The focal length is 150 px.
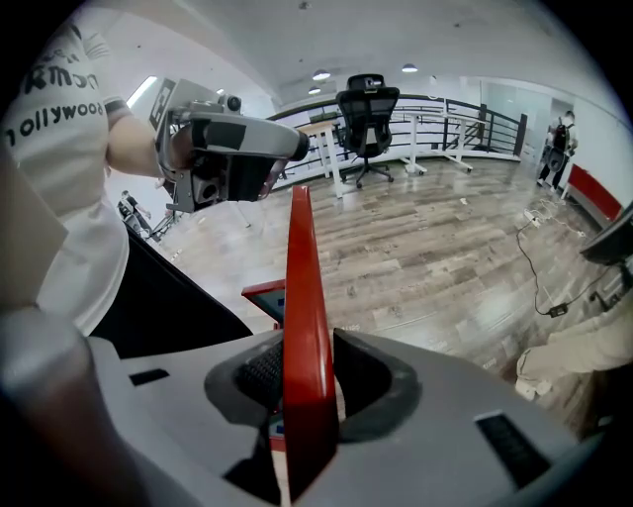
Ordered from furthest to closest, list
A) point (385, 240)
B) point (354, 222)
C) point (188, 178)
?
point (354, 222), point (385, 240), point (188, 178)

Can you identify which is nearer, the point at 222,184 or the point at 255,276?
the point at 222,184

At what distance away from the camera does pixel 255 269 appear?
116.6 cm

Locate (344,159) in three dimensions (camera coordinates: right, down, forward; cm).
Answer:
(45.8, -151.0, 207.4)

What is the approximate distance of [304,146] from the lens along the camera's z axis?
0.104m

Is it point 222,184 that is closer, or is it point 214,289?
point 222,184

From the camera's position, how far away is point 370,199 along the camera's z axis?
1390mm

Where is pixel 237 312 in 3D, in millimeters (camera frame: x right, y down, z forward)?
(-536, 384, 942)

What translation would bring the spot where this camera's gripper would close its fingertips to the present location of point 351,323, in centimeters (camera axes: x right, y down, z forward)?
(19.5, 28.8, 62.1)

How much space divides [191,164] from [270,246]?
3.994 feet

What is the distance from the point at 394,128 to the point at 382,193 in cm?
139.3

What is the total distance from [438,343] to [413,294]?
28.2 cm

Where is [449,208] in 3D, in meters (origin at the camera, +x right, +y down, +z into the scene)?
(1.212, -0.440, 1.054)

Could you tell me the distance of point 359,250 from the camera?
1.024 m

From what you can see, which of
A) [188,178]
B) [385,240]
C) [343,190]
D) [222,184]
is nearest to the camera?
[188,178]

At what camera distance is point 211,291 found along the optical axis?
114.1cm

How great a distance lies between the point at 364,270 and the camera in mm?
908

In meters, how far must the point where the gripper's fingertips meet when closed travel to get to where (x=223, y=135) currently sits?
0.167

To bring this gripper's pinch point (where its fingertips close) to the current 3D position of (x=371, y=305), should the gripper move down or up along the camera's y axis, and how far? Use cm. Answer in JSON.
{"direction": "down", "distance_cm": 20.7}

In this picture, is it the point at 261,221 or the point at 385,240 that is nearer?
the point at 385,240

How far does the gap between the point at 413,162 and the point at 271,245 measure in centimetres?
208.1

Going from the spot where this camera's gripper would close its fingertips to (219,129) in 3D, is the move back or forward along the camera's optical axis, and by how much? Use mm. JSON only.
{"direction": "back", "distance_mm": 19}

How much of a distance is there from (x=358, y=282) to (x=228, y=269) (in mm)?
1114

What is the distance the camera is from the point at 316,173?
203.5 centimetres

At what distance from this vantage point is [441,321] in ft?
1.940

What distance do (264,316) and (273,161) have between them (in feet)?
3.019

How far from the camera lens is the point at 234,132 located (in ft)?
0.294
